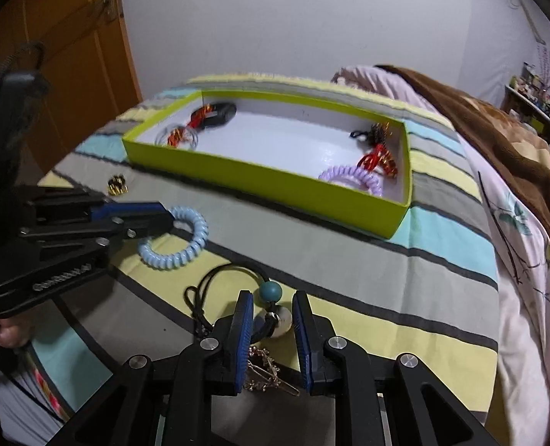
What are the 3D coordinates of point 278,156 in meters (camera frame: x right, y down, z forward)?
(0.004, -0.064, 0.223)

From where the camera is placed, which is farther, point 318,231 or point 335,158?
point 335,158

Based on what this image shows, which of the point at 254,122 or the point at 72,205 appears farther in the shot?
the point at 254,122

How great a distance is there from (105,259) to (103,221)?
29mm

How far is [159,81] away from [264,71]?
61.4 centimetres

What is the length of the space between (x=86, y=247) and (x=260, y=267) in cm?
10.3

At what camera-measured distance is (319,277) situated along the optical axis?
14.1 centimetres

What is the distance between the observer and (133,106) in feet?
2.85

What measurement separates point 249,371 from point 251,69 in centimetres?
139.4

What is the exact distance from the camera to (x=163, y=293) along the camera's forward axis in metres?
0.13

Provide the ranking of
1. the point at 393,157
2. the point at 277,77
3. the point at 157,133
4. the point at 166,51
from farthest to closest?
the point at 166,51
the point at 277,77
the point at 157,133
the point at 393,157

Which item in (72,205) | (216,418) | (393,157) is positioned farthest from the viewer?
(393,157)

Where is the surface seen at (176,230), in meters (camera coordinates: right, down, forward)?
(-0.074, 0.005, 0.167)

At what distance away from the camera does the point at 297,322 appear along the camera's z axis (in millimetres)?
96

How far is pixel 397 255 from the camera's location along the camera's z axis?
149 mm

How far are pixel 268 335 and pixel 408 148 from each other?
189 millimetres

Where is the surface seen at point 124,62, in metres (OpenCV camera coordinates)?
(-0.644, -0.717, 0.692)

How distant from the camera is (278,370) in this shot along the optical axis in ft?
0.34

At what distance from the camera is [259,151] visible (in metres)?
0.23

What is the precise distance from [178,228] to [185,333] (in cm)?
8.1

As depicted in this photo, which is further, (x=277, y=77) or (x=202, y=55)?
(x=202, y=55)

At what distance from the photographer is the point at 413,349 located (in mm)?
105

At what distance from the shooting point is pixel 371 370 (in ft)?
0.20
